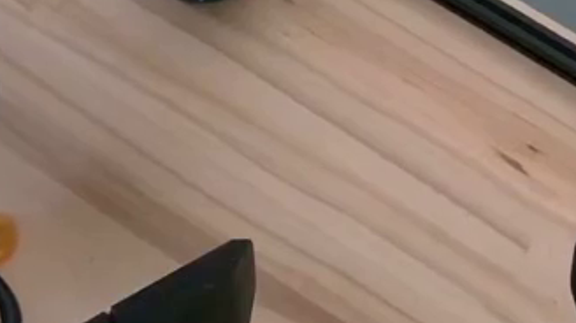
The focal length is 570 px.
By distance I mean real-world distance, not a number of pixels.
(1) Now find how far the spot at (360, 320) is from the spot at (554, 158). Use a full sentence.
Solution: As the crow flies, the spot at (554, 158) to the spot at (360, 320) is 7.5 inches.
(2) What's the camera depth reading for the spot at (232, 279)? Use a full sentence.
Solution: The z-distance from the camera to the spot at (232, 279) is 3.6 inches.
(3) What's the distance to the spot at (448, 171) from the camera position? Use a full sentence.
Solution: The spot at (448, 171) lies at roughly 16.4 inches from the camera.
(4) Where along the depth axis is the spot at (360, 320), counting from the camera? Use a full sentence.
Solution: From the lens, the spot at (360, 320) is about 15.5 inches away.
(5) How far back from the spot at (164, 292) is the spot at (554, 158) along the optical axis? Use a full sentence.
Solution: The depth of the spot at (554, 158) minus the depth of the spot at (164, 292) comes out to 13.0 inches.
(6) Is the spot at (34, 278) more distant from the camera than 11 inches?
Solution: Yep
